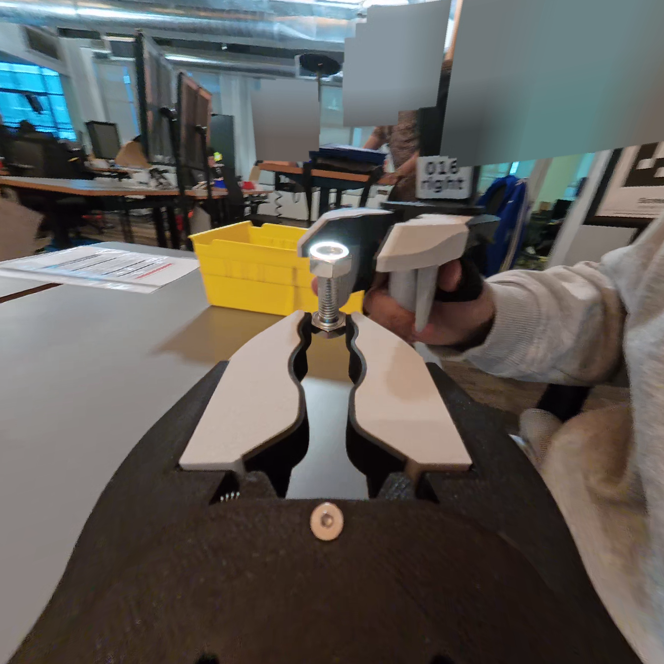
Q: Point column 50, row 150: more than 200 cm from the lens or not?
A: yes
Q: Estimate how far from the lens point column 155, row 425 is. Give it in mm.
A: about 72 mm
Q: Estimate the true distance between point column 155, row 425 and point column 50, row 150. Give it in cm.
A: about 416.1 cm
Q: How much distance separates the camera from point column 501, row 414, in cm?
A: about 137.1 cm
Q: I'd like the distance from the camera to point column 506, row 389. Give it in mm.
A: about 1571 mm
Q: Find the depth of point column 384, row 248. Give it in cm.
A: about 10.9 cm
